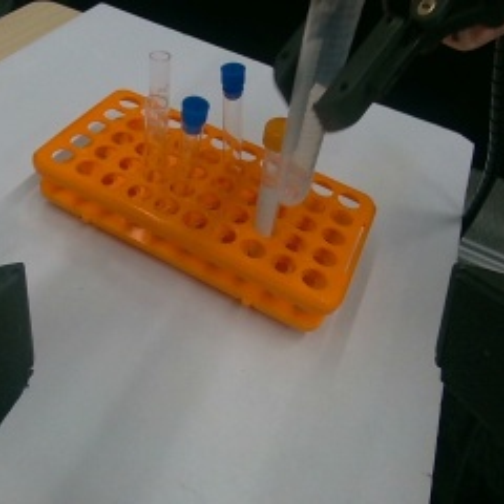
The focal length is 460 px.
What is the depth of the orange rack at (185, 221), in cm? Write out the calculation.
Real size ≈ 23.9 cm
Opposite edges: (61, 132), (352, 272)
Size in the image = √((352 − 61)² + (272 − 132)²) = 323 px
Depth = focal length × real size / size in the image = 460 × 23.9 / 323 = 34.0 cm
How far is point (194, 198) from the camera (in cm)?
32.9
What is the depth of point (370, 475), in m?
0.27
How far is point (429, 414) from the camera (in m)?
0.30
